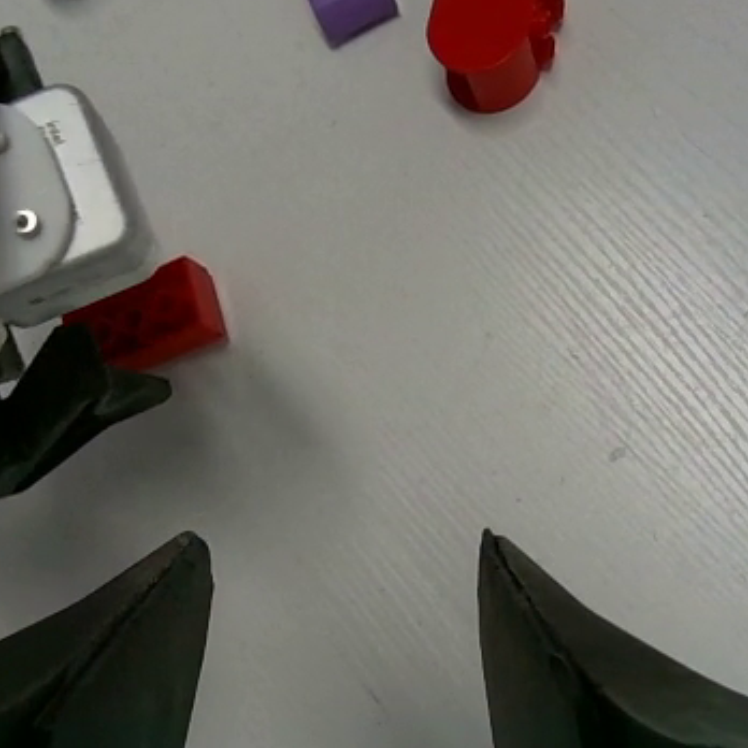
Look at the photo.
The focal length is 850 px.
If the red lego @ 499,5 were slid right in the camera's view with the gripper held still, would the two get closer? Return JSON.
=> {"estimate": "no"}
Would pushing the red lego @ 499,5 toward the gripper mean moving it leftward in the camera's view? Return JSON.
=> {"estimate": "yes"}
